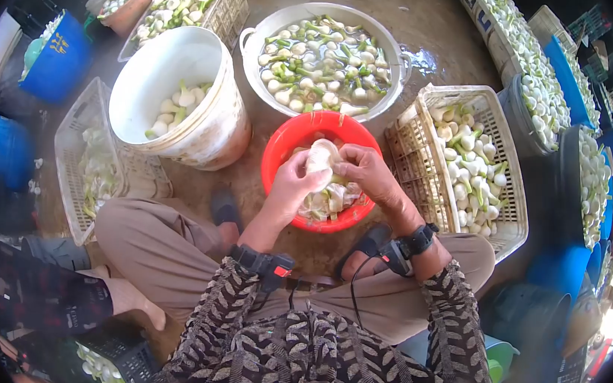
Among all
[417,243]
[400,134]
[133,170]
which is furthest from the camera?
[400,134]

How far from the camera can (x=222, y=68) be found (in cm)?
37.7

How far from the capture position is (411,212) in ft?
1.05

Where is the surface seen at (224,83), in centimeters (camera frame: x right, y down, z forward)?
(-16.5, -21.7, 39.8)

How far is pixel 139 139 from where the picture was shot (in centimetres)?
48.7

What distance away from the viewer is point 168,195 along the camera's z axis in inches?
28.02

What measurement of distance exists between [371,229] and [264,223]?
0.46 metres

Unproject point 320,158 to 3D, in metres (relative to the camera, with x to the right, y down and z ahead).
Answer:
(0.022, -0.051, 0.354)

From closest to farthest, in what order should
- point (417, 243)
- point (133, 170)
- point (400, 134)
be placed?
point (417, 243) → point (133, 170) → point (400, 134)

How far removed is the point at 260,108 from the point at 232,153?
9.64 inches

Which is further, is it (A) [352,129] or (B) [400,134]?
(B) [400,134]

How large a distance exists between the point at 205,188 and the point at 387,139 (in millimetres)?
665

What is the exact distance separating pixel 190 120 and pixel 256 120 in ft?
1.49

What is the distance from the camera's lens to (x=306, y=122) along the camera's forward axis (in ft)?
1.78

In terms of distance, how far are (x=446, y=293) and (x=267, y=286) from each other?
290 millimetres

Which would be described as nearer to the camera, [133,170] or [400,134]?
[133,170]

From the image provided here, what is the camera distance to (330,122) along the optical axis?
549 millimetres

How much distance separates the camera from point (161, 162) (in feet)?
2.44

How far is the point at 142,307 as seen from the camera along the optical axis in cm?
59.9

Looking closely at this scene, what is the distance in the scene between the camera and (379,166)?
0.33 meters

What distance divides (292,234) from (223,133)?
0.39 meters

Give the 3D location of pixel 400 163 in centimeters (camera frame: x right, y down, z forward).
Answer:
(32.6, -9.6, 74.3)

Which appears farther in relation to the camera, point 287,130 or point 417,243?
point 287,130
